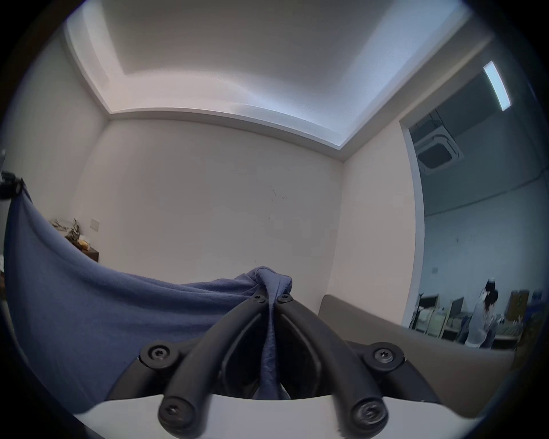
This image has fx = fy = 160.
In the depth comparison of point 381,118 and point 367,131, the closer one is point 381,118.
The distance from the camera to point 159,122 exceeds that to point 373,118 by 350 mm.
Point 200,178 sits 1328 mm from the camera.
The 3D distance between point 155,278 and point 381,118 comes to 2304 mm.
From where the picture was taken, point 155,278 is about 1101 mm away.
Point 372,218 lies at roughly 1048 mm from the camera.
